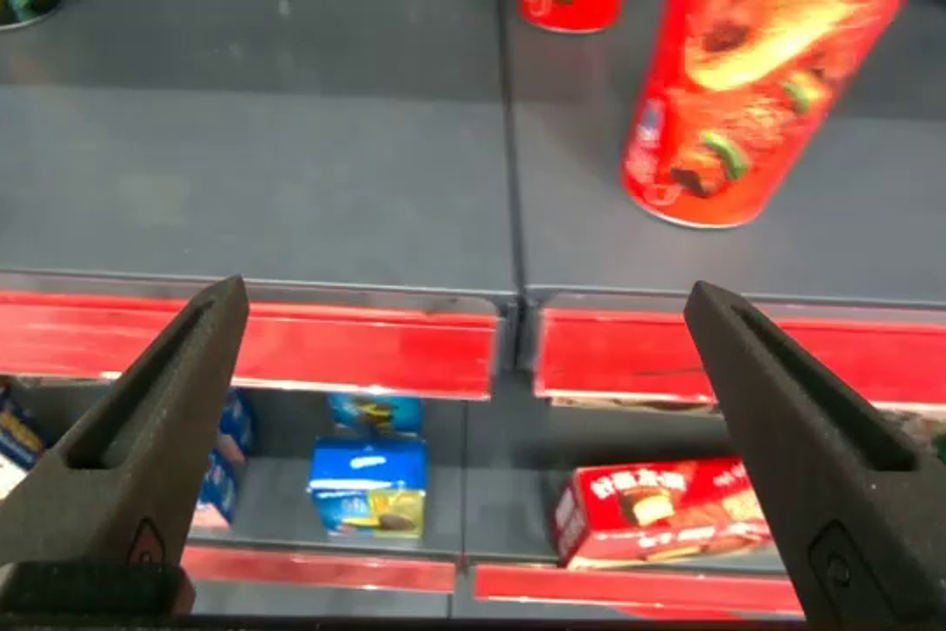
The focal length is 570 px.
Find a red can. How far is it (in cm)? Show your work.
Location: (741, 106)
Edges: (651, 72), (822, 121)
Apparent size = sqrt((822 - 651)^2 + (121 - 72)^2) = 178 px
Actual size ≈ 6.5 cm
Distance from the camera = focal length * actual size / apparent size = 570 * 6.5 / 178 = 20.8 cm
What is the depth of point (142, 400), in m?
0.087
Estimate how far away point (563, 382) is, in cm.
24.1
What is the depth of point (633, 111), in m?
0.302
